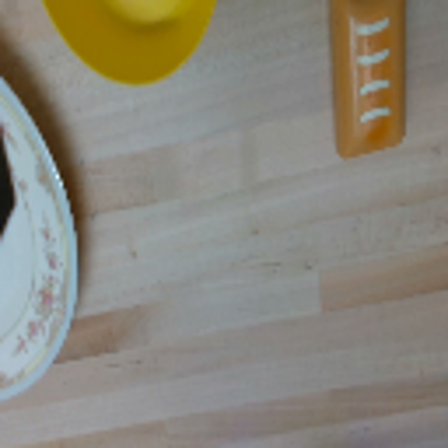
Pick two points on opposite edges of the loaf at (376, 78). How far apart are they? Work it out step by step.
Physical size ~ 4.7 cm
Endpoints: (334, 78), (404, 78)
Size in pixels = 404 - 334 = 70 px
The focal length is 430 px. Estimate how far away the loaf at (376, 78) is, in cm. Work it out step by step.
Depth = focal length * physical size / size in pixels = 430 * 4.7 / 70 = 28.9 cm
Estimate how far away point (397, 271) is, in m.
0.389
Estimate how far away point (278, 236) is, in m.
0.378
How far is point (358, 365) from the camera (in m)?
0.429
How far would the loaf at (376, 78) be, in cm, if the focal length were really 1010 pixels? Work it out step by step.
Depth = focal length * physical size / size in pixels = 1010 * 4.7 / 70 = 67.8 cm
